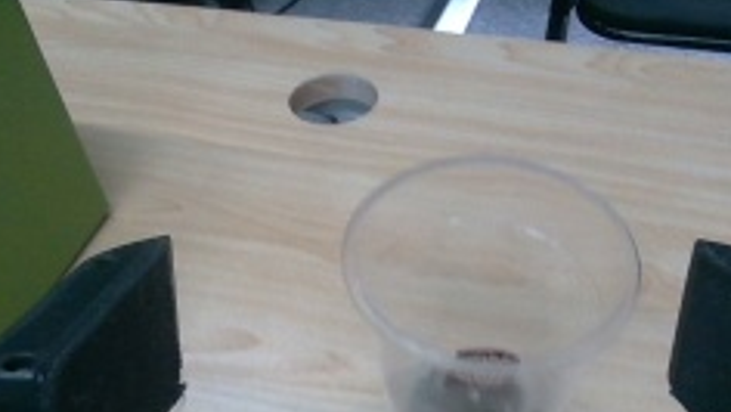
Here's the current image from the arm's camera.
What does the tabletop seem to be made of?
It seems to be made of light-coloured wood or a wood-look laminate.
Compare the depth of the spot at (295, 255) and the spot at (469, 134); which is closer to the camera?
spot at (295, 255)
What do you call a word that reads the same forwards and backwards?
A palindrome
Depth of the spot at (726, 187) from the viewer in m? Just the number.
0.308
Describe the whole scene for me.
Two dark gripper fingers reach in from the left and right over a desk with a pale grain pattern. A clear, round, open-topped container stands between them, and a green object sits at the left edge. Behind the container there is a round hole in the desk, with the floor and part of a dark chair beyond.
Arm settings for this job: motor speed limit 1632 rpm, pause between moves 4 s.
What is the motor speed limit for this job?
The motor speed limit is 1632 rpm.
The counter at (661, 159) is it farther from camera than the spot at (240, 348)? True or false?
True
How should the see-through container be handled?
Grip it gently by its sides and keep it upright so that it isn't crushed and nothing inside spills.
